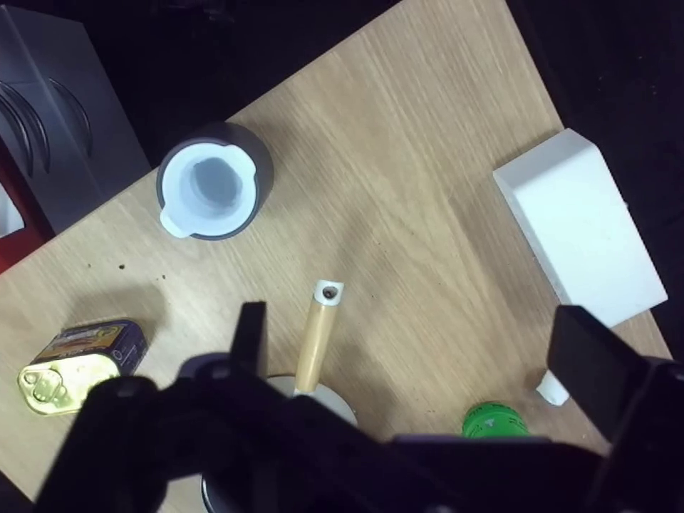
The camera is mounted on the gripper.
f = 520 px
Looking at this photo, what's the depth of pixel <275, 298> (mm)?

around 552 millimetres

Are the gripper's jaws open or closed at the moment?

The gripper is open.

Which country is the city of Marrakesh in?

Morocco

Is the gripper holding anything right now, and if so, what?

Nothing clearly in its grip

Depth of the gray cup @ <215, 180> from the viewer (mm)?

around 491 millimetres

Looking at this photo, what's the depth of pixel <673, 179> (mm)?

around 1365 millimetres

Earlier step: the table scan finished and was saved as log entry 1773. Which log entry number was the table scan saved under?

Log entry 1773

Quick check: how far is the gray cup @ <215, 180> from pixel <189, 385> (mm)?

around 401 millimetres

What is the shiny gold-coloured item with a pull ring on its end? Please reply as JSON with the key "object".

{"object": "tin can"}

